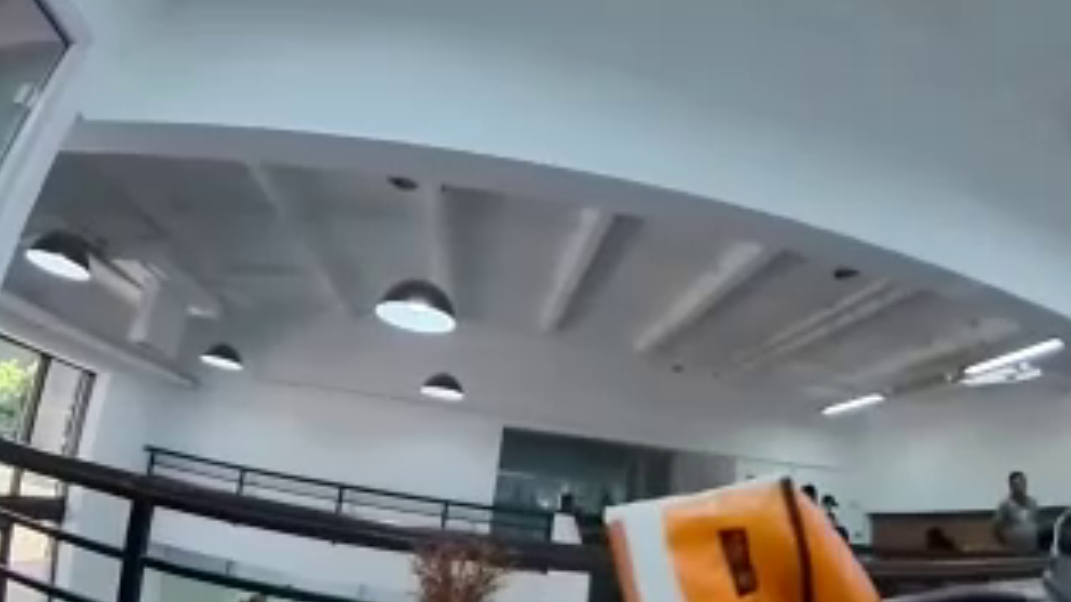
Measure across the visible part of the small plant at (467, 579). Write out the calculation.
Actual size ≈ 16.7 cm
Opposite edges: (415, 579), (504, 579)
Size in pixels = 504 - 415 = 89 px
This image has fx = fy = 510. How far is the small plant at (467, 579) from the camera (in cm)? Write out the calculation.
Depth = focal length * actual size / size in pixels = 510 * 16.7 / 89 = 95.7 cm
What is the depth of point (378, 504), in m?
5.231
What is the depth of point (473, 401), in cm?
544.9
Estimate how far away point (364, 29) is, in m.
1.415
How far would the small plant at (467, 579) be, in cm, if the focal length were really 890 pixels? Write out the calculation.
Depth = focal length * actual size / size in pixels = 890 * 16.7 / 89 = 167.0 cm
